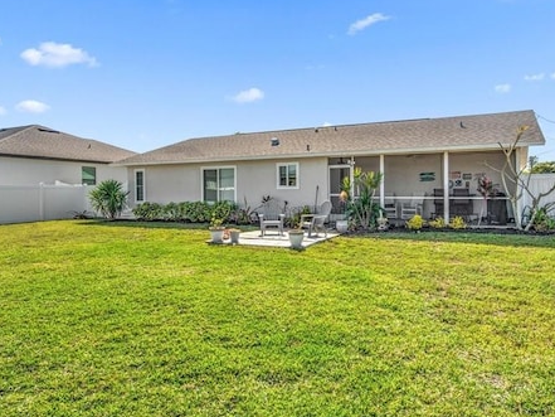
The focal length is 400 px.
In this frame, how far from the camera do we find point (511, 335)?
3834 mm

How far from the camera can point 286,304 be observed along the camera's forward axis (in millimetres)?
5005

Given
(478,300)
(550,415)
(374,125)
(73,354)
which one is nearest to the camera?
(550,415)

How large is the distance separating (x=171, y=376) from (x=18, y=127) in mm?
25994

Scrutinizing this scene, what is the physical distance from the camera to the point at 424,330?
404 cm

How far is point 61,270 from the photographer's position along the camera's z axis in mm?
7270

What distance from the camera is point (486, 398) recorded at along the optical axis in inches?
110

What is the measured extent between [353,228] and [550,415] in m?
9.51

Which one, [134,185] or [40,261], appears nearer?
[40,261]

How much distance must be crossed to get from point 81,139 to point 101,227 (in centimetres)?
1364

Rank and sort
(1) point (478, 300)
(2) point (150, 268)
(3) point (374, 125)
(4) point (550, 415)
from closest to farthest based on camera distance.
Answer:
(4) point (550, 415)
(1) point (478, 300)
(2) point (150, 268)
(3) point (374, 125)

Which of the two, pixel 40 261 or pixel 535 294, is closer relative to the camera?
pixel 535 294

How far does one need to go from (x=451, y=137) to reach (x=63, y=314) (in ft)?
38.6

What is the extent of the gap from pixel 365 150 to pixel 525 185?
16.8 ft

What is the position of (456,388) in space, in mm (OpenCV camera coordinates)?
(1365, 1367, 2947)

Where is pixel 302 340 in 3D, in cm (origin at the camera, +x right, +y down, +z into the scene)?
(26, 128, 390)

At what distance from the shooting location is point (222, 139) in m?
18.9

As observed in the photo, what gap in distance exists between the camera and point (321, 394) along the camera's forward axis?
2.96 m

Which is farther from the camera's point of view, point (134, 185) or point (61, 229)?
point (134, 185)

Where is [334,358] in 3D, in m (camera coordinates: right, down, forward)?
(0.51, 1.32, 3.51)

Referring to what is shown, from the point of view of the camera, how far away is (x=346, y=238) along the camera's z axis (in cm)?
1041

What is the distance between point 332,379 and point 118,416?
1.54m

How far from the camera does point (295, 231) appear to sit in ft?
30.5
